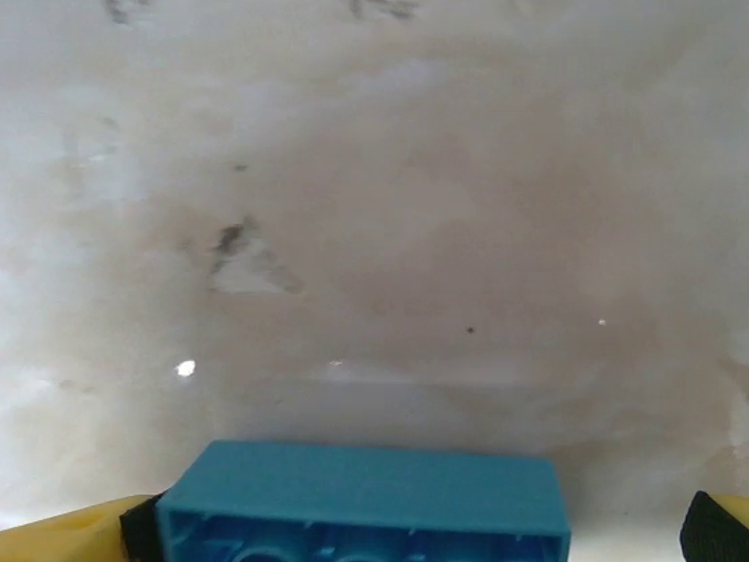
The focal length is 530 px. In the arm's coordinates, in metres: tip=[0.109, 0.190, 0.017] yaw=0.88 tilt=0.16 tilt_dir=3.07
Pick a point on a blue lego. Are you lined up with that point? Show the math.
Blue lego: at (367, 510)
Where the gripper would land: (430, 521)
Offset right in the picture ≈ -0.010 m
Offset up in the picture ≈ 0.007 m
Picture right, in the arm's axes = (cos(yaw), sin(yaw)) = (cos(0.88), sin(0.88)) = (0.637, 0.771)
Picture up, in the arm's axes = (-sin(yaw), cos(yaw)) = (-0.771, 0.637)
Move = offset right · picture right + offset up · picture up = -0.010 · (0.637, 0.771) + 0.007 · (-0.771, 0.637) = (-0.012, -0.003) m
Target = tip + move = (0.109, 0.190) + (-0.012, -0.003) = (0.097, 0.187) m
Distance to move = √((-0.012)² + (-0.003)²) = 0.012 m
Lined up (within 0.02 m)? 0.012 < 0.02, so yes
